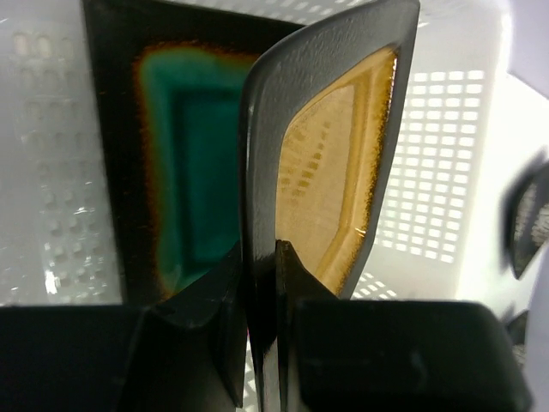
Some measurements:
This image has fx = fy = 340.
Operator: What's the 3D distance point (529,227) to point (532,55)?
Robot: 0.348 m
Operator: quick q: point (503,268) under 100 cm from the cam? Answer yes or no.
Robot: yes
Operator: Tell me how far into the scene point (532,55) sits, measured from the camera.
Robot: 0.401 m
